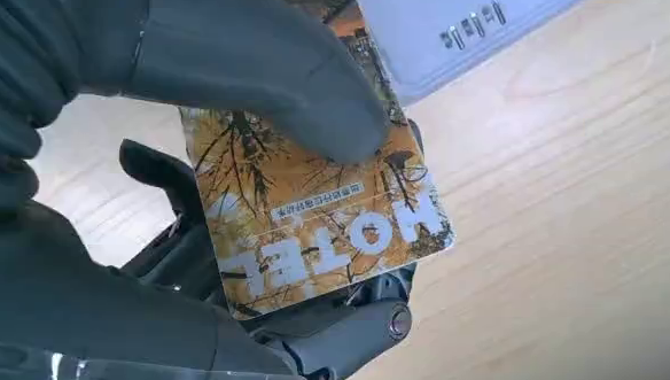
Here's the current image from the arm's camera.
Along the camera's viewing axis, the spot at pixel (x=596, y=20) is 189 mm out.
Along the camera's viewing axis, the spot at pixel (x=644, y=316) is 284 mm out.
Along the camera's viewing axis, the spot at pixel (x=491, y=179) is 224 mm out.
Along the camera's viewing axis, the spot at pixel (x=648, y=91) is 207 mm out.
Along the camera's viewing axis, the spot at pixel (x=298, y=277) is 119 mm out.
Along the camera's viewing axis, the spot at pixel (x=594, y=55) is 197 mm out.
